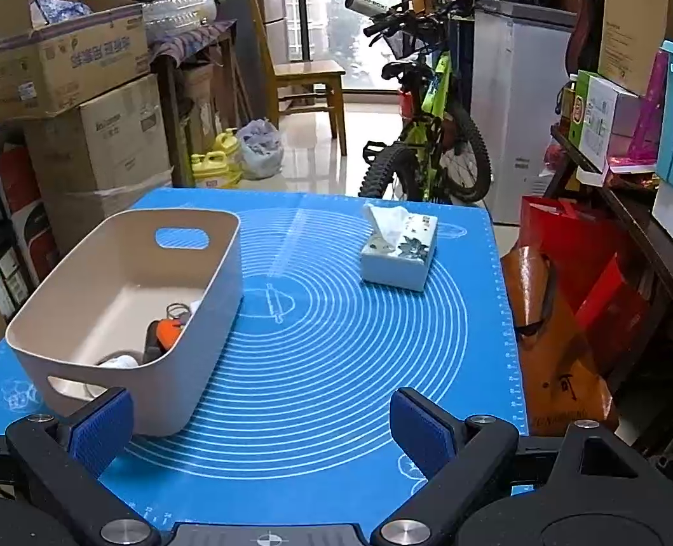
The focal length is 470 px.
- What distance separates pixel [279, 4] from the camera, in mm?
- 2578 millimeters.
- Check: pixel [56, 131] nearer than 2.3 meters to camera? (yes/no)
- Yes.
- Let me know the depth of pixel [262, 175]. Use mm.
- 2050 millimeters.
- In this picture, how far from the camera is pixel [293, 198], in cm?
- 88.2 centimeters.
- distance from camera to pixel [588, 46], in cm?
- 110.7 centimeters.
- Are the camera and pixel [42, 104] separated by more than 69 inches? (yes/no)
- No.
